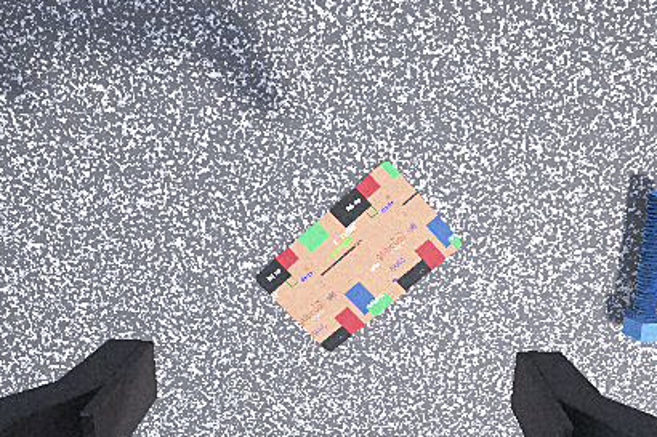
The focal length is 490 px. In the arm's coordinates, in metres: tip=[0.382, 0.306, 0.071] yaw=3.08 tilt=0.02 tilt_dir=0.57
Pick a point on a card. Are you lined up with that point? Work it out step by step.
Card: pixel (359, 256)
Spot straight below the gripper: (351, 237)
Gap right in the image ≈ 0.005 m
Gap up in the image ≈ -0.009 m
Image right, in the arm's axes = (cos(yaw), sin(yaw)) = (cos(3.08), sin(3.08)) = (-0.998, 0.062)
Image up, in the arm's axes = (-sin(yaw), cos(yaw)) = (-0.062, -0.998)
Move = gap right · image right + gap up · image up = 0.005 · (-0.998, 0.062) + (-0.009) · (-0.062, -0.998) = (-0.004, 0.009) m
Target = tip + move = (0.382, 0.306) + (-0.004, 0.009) = (0.378, 0.315) m
Length of the move = √((-0.004)² + 0.009²) = 0.010 m
Lined up (within 0.02 m)? 0.010 < 0.02, so yes
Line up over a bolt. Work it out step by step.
Bolt: pixel (649, 271)
Spot straight below the gripper: (351, 237)
Gap right in the image ≈ 0.134 m
Gap up in the image ≈ -0.008 m
Image right, in the arm's axes = (cos(yaw), sin(yaw)) = (cos(3.08), sin(3.08)) = (-0.998, 0.062)
Image up, in the arm's axes = (-sin(yaw), cos(yaw)) = (-0.062, -0.998)
Move = gap right · image right + gap up · image up = 0.134 · (-0.998, 0.062) + (-0.008) · (-0.062, -0.998) = (-0.133, 0.016) m
Target = tip + move = (0.382, 0.306) + (-0.133, 0.016) = (0.249, 0.322) m
Length of the move = √((-0.133)² + 0.016²) = 0.134 m
Lined up to begin with (within 0.02 m)? 0.134 ≥ 0.02, so no
